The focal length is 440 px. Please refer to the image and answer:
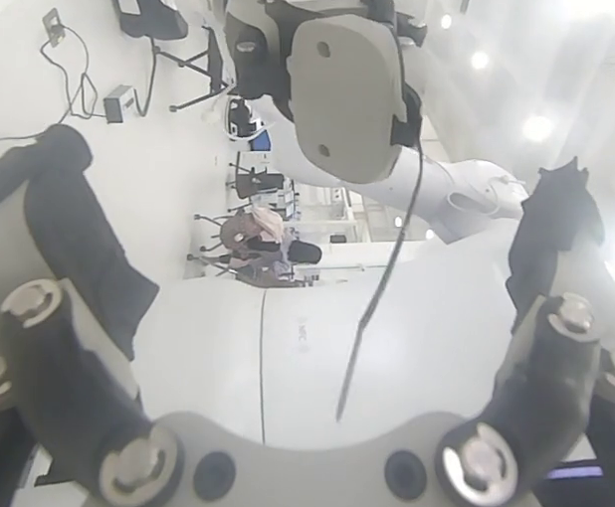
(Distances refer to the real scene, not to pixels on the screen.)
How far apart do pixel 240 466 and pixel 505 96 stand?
6525 mm

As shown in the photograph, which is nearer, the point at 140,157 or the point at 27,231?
the point at 27,231

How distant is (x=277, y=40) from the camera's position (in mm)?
166

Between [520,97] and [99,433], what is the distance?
249.12 inches

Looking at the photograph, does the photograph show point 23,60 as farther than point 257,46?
Yes

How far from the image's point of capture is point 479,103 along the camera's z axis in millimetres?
5963

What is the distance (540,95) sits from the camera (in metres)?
5.093

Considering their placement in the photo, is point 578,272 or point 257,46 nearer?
point 578,272

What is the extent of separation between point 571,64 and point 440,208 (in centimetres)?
534.0

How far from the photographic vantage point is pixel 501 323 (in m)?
0.449

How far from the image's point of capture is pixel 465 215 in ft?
1.970

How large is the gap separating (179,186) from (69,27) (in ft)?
5.753

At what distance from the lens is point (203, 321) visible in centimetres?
48.0

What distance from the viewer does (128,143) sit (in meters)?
2.408

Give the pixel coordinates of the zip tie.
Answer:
(381, 285)

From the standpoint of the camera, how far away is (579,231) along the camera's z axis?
0.309 feet

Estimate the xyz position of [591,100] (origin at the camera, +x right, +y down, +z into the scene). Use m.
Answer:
(3.163, -1.716, 4.560)

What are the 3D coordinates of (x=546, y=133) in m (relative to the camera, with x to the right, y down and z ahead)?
(2.954, -1.507, 5.155)
